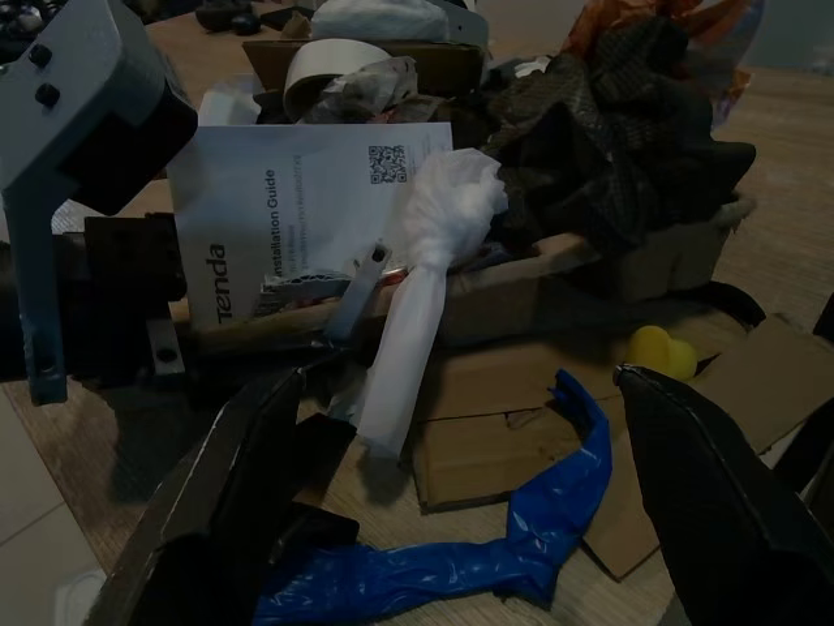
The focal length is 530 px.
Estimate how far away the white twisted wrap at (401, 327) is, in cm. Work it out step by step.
Actual size: about 13.1 cm
Endpoints: (357, 431), (478, 151)
Size in the image = sqrt((478 - 357)^2 + (431 - 151)^2) = 305 px
Distance from the camera = focal length * actual size / size in the image = 530 * 13.1 / 305 = 22.8 cm
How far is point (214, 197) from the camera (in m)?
0.21
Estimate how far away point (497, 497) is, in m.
0.20
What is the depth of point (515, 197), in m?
0.24
